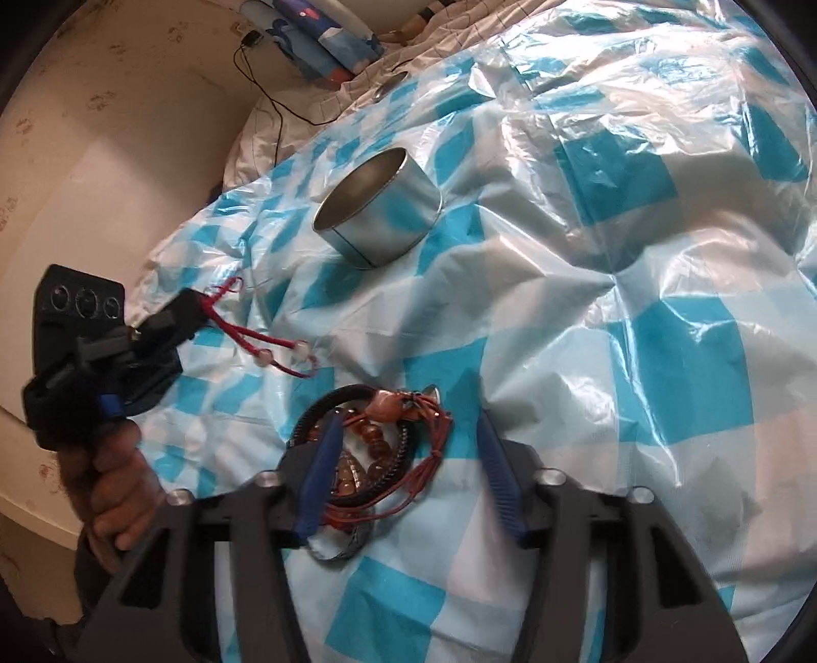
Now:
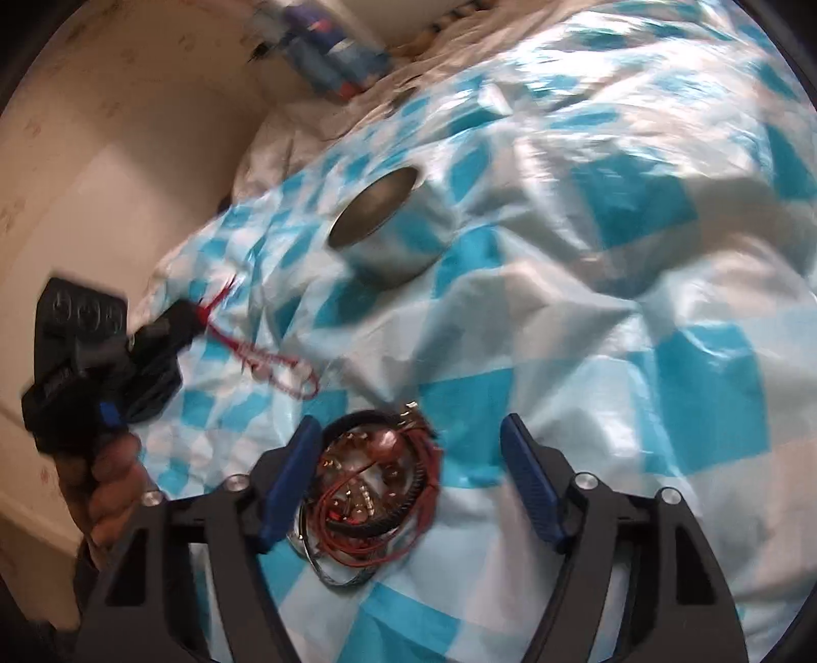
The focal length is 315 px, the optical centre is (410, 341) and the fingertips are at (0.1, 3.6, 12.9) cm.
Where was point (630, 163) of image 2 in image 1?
[614, 142]
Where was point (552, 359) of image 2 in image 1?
[531, 331]
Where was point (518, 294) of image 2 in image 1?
[498, 269]
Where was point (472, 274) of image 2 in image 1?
[454, 251]
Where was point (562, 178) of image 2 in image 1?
[544, 157]
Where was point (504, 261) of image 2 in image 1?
[484, 238]
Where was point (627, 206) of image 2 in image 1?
[608, 183]
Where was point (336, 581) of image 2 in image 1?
[325, 556]
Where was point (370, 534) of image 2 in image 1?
[354, 504]
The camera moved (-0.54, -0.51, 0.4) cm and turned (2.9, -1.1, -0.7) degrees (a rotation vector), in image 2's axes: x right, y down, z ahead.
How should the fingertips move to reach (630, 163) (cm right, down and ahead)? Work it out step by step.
Same point in image 1: (614, 142)
Lens distortion: too large to triangulate
Estimated depth ≈ 11.5 cm
Right of the camera ≈ 11.6 cm
Down from the camera ≈ -9.4 cm
From the fingertips = (right, down, depth) - fingertips = (11.6, -9.4, 11.5) - (0.1, 3.6, 12.9) = (11.5, -13.0, -1.4) cm
Between the fingers? no
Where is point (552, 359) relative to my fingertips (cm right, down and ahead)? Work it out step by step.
Same point in image 1: (531, 331)
Lens distortion: too large to triangulate
Estimated depth ≈ 12.2 cm
Right of the camera ≈ 6.0 cm
Down from the camera ≈ 0.8 cm
From the fingertips = (right, down, depth) - fingertips = (6.0, 0.8, 12.2) - (0.1, 3.6, 12.9) = (5.9, -2.8, -0.7) cm
Between the fingers? no
